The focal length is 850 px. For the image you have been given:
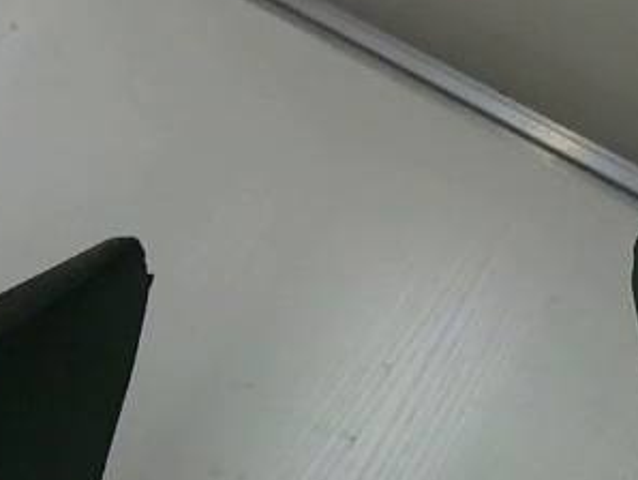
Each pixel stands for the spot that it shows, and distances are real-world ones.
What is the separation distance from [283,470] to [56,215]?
19.2cm

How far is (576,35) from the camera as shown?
0.438 metres

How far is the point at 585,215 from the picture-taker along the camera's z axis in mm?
444

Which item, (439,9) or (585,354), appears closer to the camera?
(585,354)

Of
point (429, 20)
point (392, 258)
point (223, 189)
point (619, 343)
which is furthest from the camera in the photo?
point (429, 20)

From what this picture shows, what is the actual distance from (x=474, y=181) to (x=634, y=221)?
3.50 inches

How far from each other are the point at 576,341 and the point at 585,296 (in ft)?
0.079

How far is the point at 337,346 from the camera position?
0.440m

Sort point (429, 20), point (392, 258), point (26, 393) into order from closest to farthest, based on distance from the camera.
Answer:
point (26, 393)
point (392, 258)
point (429, 20)

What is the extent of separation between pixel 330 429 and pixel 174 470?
0.252 feet

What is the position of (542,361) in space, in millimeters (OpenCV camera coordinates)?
(112, 60, 420)

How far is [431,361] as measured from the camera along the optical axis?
42.9 centimetres

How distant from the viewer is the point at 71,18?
543mm

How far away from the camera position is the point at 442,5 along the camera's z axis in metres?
0.499

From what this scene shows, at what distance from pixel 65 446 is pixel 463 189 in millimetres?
359

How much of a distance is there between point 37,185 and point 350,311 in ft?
0.645

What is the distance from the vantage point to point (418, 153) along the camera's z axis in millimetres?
473

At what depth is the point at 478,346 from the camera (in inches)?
16.86

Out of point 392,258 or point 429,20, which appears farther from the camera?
point 429,20

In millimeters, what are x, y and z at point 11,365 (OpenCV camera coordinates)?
(-36, 15, 108)

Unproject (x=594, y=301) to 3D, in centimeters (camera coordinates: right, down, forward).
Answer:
(14.1, 3.2, 42.7)

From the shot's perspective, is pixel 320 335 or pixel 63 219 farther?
pixel 63 219

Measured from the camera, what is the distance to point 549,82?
0.493 metres
